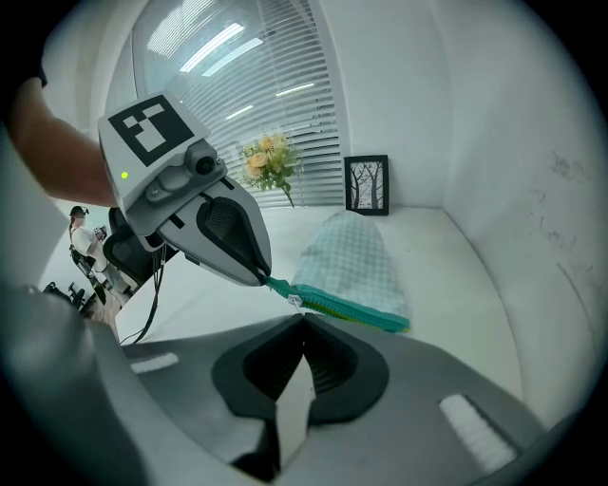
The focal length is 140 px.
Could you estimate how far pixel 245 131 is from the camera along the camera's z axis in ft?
1.339

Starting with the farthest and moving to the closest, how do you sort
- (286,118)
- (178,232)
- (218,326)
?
(286,118)
(218,326)
(178,232)

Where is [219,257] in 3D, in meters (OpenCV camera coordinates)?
(-0.071, 0.014, 0.109)

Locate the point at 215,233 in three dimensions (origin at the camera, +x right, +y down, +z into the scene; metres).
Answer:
(-0.093, -0.008, 0.135)

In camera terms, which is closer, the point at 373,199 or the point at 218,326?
the point at 218,326

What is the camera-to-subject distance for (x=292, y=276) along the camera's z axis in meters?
0.251

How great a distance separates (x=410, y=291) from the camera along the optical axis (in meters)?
0.176

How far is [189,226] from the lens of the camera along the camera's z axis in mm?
99

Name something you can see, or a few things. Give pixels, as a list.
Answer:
- zipper [347, 308]

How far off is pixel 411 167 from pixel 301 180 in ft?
1.120

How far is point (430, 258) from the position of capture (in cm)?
21.4

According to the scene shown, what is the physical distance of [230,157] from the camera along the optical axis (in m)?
0.485

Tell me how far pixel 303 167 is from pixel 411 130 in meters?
0.334

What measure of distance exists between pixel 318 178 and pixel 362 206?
0.564 feet

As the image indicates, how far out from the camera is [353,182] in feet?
1.200

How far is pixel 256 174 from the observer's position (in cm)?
34.4

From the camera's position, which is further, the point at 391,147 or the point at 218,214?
the point at 391,147

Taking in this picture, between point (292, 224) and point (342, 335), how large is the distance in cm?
36.5
